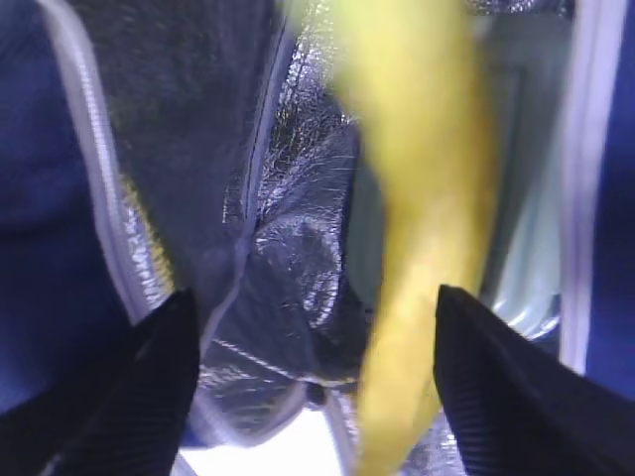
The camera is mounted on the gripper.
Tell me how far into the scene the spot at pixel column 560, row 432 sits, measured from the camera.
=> 6.5cm, roughly.
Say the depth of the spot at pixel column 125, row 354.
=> Roughly 8.7cm from the viewpoint.
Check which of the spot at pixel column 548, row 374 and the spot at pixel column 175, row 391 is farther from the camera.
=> The spot at pixel column 175, row 391 is further away.
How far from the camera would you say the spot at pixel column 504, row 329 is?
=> Roughly 9.6cm from the viewpoint.
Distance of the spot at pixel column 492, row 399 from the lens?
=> I'd estimate 8.8cm.
